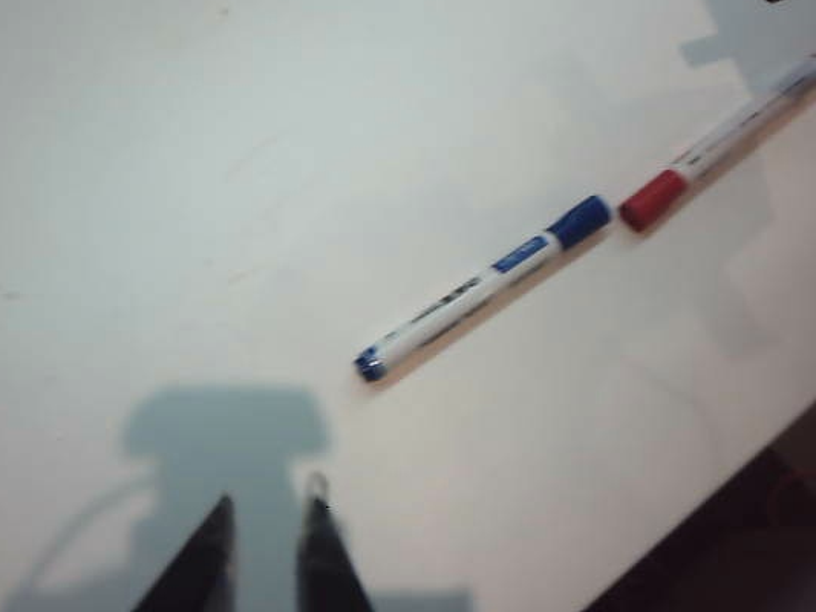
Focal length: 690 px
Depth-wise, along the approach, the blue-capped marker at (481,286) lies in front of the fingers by 8.5 in.
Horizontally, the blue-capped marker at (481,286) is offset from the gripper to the right.
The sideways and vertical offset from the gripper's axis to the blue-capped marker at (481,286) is 2.9 in right and 3.9 in down.
